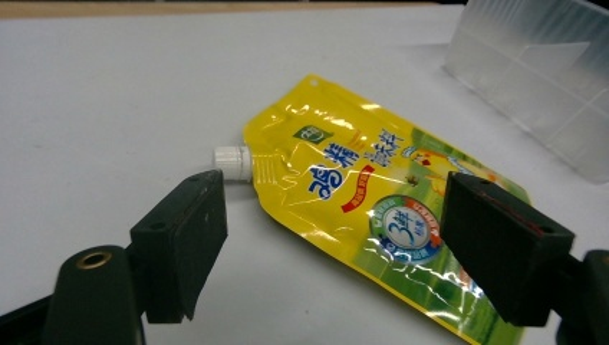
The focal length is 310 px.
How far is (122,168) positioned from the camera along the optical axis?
0.19 metres

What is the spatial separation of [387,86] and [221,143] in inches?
7.45

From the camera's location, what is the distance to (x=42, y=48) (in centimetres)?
25.8

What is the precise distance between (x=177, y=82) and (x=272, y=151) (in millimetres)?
122

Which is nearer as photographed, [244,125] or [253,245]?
[253,245]

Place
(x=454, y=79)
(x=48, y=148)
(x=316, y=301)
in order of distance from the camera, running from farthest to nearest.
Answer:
1. (x=454, y=79)
2. (x=48, y=148)
3. (x=316, y=301)

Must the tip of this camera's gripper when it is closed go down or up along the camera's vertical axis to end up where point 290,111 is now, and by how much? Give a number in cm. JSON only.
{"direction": "up", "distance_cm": 5.5}

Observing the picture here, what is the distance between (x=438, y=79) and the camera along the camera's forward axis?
14.20 inches

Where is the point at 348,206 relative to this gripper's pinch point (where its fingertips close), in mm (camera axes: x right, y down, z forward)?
(16, 12, 70)

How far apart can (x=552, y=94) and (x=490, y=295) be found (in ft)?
0.96

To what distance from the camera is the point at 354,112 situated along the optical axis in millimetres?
252

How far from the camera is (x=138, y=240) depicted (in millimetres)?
65

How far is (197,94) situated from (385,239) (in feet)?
0.62

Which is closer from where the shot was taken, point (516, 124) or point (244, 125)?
point (244, 125)

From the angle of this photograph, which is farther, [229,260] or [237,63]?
[237,63]

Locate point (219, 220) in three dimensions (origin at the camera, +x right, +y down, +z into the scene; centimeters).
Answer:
(-2.6, 1.4, 9.3)

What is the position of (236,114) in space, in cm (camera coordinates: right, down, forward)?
(-5.5, -4.7, 24.9)

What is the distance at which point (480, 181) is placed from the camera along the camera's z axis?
0.09 m

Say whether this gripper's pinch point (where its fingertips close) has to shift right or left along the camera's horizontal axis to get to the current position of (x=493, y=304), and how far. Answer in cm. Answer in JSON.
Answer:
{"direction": "right", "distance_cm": 3.8}

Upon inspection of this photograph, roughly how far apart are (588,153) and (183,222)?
347 mm

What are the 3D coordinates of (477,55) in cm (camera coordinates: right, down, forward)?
(18.8, -12.8, 33.6)

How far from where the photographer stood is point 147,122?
0.22 m

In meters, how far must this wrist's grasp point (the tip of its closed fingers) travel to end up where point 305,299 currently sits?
0.08

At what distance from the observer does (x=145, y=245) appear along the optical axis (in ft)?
0.21

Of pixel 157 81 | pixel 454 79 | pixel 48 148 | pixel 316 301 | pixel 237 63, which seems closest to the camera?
pixel 316 301

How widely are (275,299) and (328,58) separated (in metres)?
0.27

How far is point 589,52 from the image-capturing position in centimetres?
35.0
